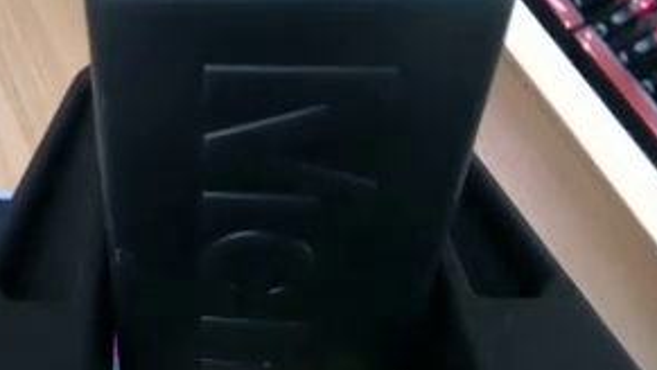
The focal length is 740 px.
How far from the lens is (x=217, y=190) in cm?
6.5

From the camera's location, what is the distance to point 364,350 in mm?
83

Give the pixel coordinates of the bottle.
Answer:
(285, 131)

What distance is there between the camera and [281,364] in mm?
83

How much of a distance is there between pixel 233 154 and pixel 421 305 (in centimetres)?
2.9

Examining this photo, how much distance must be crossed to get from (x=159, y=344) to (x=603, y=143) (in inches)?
11.90

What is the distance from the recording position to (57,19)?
13.12 inches

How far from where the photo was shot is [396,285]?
7.7cm

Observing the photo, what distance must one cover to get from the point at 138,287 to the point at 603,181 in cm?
34.4

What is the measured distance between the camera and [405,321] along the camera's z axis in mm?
81

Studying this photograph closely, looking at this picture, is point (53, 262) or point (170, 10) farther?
point (53, 262)

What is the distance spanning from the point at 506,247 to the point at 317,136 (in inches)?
1.50

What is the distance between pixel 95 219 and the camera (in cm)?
8.5

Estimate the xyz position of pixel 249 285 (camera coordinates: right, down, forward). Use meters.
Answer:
(-0.008, 0.010, 0.074)

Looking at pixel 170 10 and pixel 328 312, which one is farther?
pixel 328 312

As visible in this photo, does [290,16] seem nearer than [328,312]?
Yes

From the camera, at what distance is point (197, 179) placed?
0.210ft

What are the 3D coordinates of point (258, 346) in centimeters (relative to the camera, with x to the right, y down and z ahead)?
(-0.8, 1.7, 8.1)
